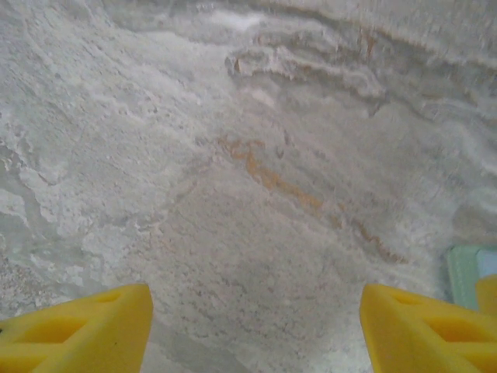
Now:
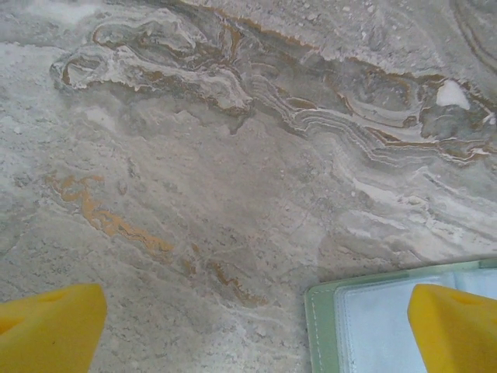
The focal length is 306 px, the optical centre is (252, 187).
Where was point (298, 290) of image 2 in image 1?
[435, 254]
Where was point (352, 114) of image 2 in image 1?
[476, 107]
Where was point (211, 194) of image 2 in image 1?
[354, 163]
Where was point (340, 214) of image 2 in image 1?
[471, 191]
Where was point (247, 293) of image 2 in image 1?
[388, 251]
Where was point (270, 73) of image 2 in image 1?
[401, 71]
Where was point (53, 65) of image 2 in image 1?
[227, 58]
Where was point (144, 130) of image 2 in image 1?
[298, 109]
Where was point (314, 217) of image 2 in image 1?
[446, 191]
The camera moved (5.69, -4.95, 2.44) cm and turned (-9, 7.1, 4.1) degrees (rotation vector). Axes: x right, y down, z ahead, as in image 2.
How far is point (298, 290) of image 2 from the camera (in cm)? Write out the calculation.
Match in image 1: (435, 254)
Lens distortion: small
Corrected for the turn = (435, 254) rotated by (9, -7.1, -4.1) degrees = (386, 191)
Disparity in y = 191 - 290 = -99 px
Pixels from centre = 191 - 187 = 4 px
Depth = (focal length * move down - pixels from centre * move ahead) / disparity = (306 * (-4.95) - 4 * 2.44) / (-99) = (-1514.7 - 9.76) / (-99) = -1524.46 / (-99) = 15.4 cm
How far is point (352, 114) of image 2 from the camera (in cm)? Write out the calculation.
Match in image 1: (476, 107)
Lens distortion: small
Corrected for the turn = (476, 107) rotated by (9, -7.1, -4.1) degrees = (425, 47)
Disparity in x = 425 - 352 = 73 px
Pixels from centre = 425 - 252 = 173 px
Depth = (focal length * move right - pixels from centre * move ahead) / disparity = (306 * 5.69 - 173 * 2.44) / 73 = (1741.14 - 422.12) / 73 = 1319.02 / 73 = 18.1 cm
